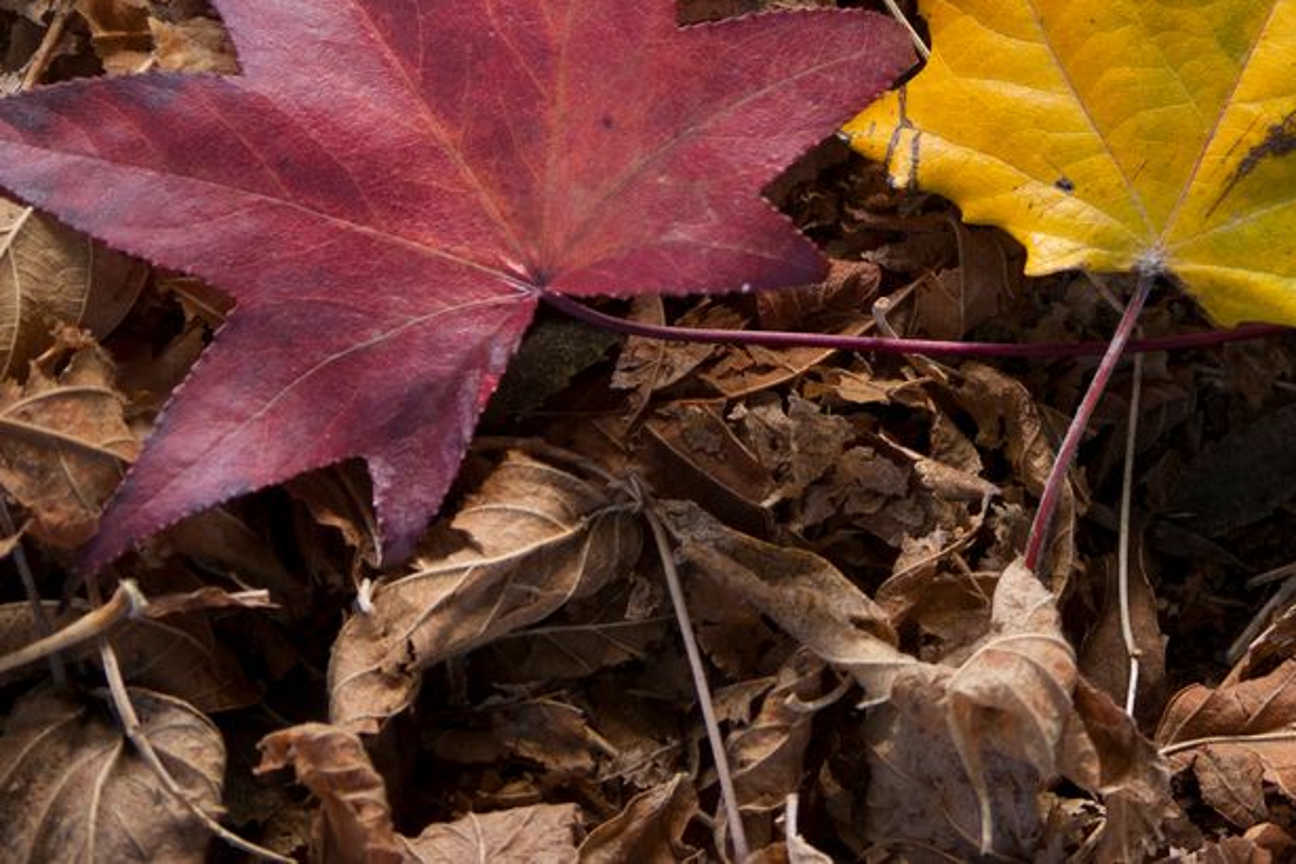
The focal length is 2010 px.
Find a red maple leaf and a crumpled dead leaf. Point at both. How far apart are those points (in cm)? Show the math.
Red maple leaf: at (424, 121), depth: about 23.9 cm
Crumpled dead leaf: at (479, 582), depth: about 24.6 cm
Offset across the image: about 5.7 cm
Depth offset = 24.6 - 23.9 = 0.7 cm
Straight-line distance = sqrt(offset across the image^2 + depth offset^2) = sqrt(5.7^2 + 0.7^2) = 5.7 cm
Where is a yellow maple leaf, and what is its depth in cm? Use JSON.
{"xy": [1269, 28], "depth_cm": 25.1}
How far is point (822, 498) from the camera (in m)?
0.26
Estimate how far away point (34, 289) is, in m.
0.24
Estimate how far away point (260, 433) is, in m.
0.23
